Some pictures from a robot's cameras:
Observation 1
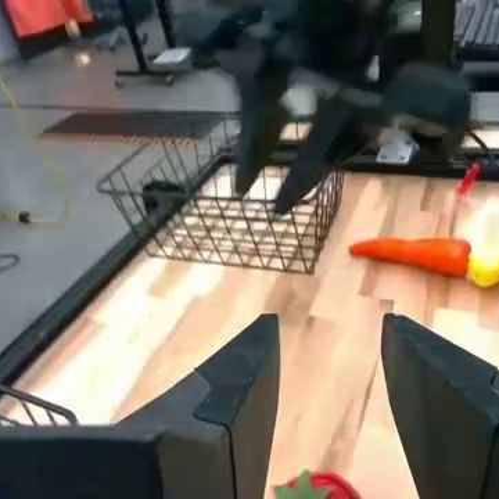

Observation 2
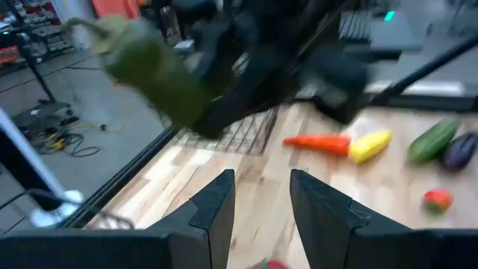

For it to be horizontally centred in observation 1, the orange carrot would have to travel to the left.
